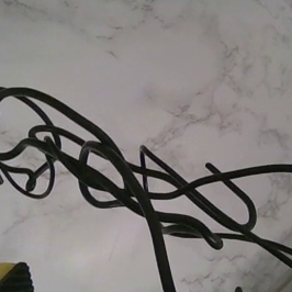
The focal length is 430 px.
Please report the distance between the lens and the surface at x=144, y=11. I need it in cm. 35 centimetres from the camera.
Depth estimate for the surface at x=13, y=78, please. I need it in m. Around 0.26 metres.
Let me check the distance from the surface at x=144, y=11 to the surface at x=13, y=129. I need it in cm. Looks like 15 centimetres.
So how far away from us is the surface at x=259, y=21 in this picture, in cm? Roughly 50 centimetres.
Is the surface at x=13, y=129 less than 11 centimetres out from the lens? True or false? False.
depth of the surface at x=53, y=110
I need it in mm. It's about 278 millimetres away.
